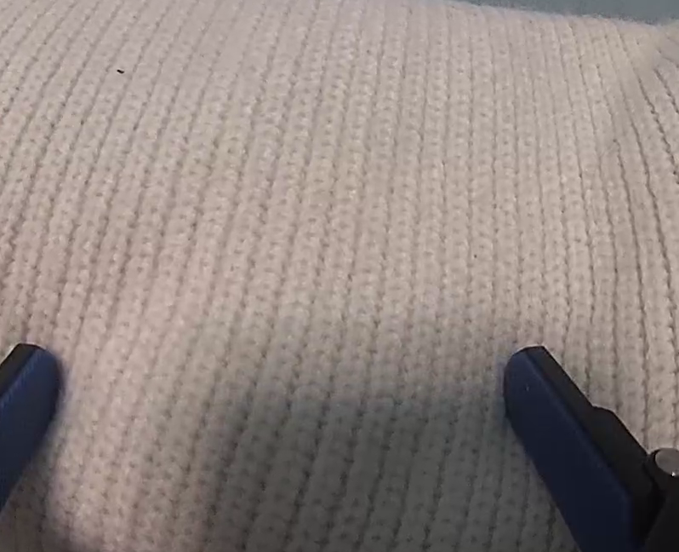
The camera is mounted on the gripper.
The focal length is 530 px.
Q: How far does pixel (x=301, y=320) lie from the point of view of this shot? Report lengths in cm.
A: 12 cm
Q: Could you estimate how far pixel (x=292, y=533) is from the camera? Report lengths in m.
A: 0.10 m
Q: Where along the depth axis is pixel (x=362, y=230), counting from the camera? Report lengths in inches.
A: 5 in
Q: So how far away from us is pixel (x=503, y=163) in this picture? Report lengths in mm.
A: 141 mm
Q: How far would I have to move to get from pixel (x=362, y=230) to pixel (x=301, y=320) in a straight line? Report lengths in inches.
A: 1 in
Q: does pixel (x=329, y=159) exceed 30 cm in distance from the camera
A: no
